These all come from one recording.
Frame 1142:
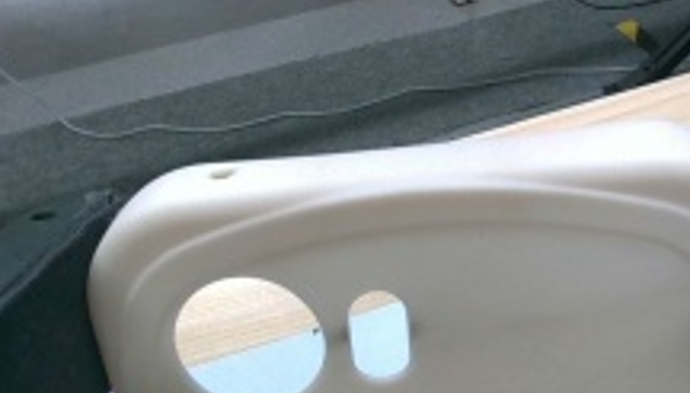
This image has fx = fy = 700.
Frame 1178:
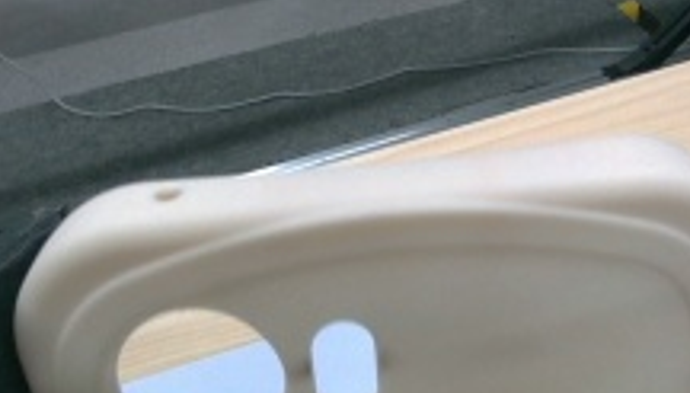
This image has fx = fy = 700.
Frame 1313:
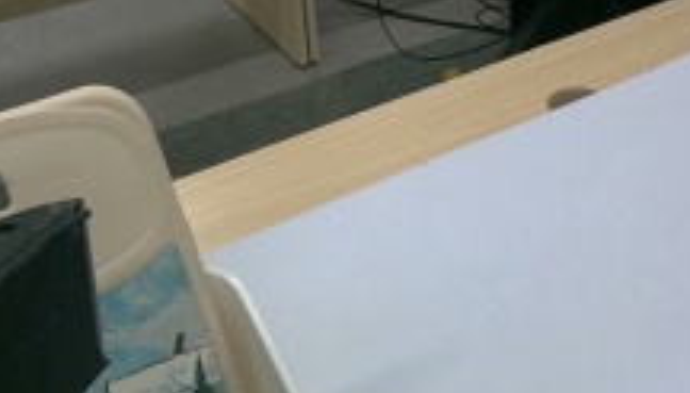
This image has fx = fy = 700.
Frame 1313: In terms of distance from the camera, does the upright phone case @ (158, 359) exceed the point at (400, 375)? no
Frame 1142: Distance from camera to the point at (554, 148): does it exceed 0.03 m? yes
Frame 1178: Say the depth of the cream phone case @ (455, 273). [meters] 0.072 m
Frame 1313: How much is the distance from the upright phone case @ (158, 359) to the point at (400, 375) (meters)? 0.124 m
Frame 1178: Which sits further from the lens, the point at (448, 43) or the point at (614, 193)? the point at (448, 43)
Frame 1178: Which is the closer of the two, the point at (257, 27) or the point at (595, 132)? the point at (595, 132)
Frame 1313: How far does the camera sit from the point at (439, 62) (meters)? 1.842 m
